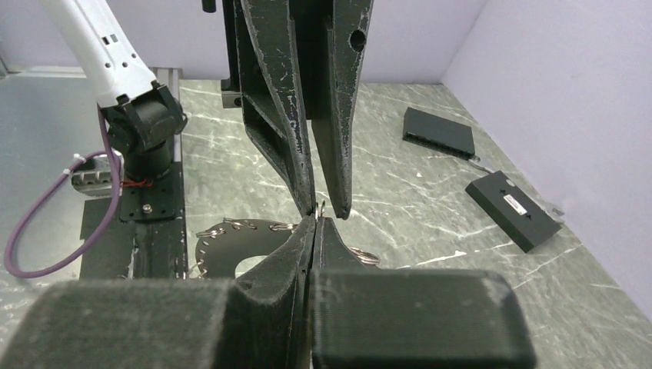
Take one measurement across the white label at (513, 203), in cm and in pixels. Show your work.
True span ≈ 4.8 cm
Edge pixels: (505, 195), (524, 214)
Span in the image = √((524 - 505)² + (214 - 195)²) = 27 px
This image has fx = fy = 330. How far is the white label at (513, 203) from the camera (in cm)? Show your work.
Distance = focal length · true span / span in the image = 330 · 4.8 / 27 = 58.7 cm
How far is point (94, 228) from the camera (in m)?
0.441
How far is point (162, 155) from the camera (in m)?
0.487
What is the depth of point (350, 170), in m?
0.154
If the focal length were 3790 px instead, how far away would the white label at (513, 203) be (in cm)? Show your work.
Distance = focal length · true span / span in the image = 3790 · 4.8 / 27 = 673.8 cm
